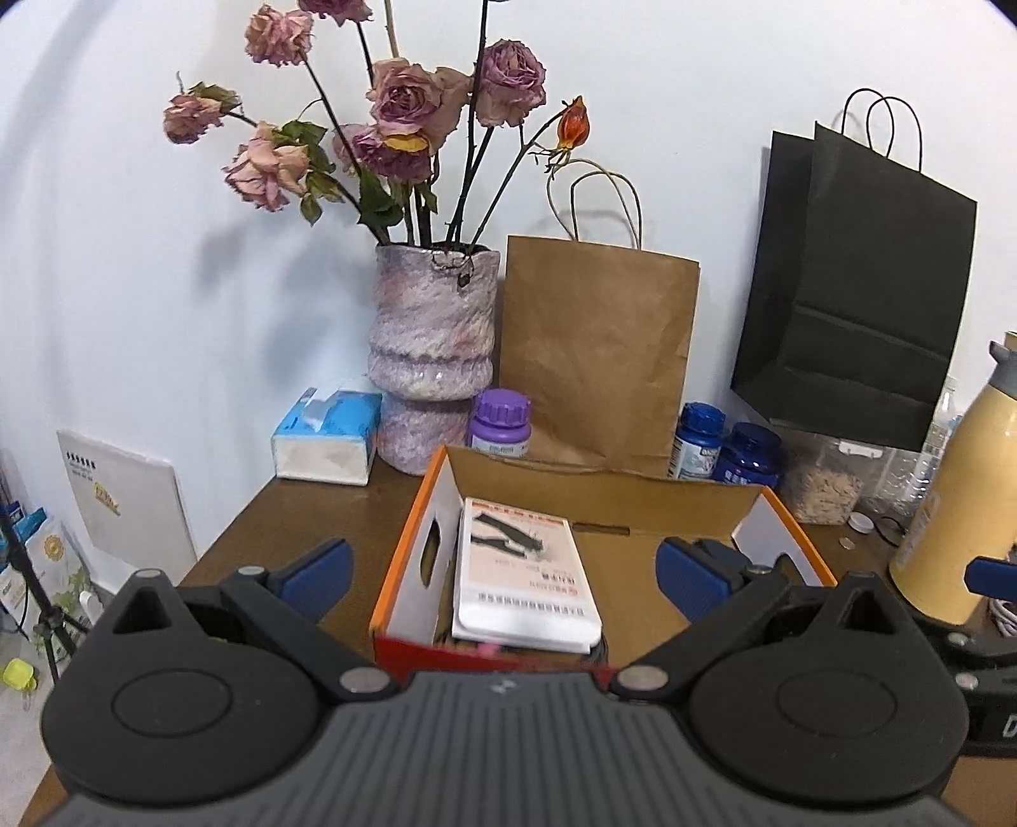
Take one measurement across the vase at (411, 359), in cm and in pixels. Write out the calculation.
True span ~ 12.8 cm
Endpoints: (368, 357), (491, 365)
Span in pixels = sqrt((491 - 368)**2 + (365 - 357)**2) = 123 px
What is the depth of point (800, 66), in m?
0.37
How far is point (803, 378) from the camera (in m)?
0.42
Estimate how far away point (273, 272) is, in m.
0.55
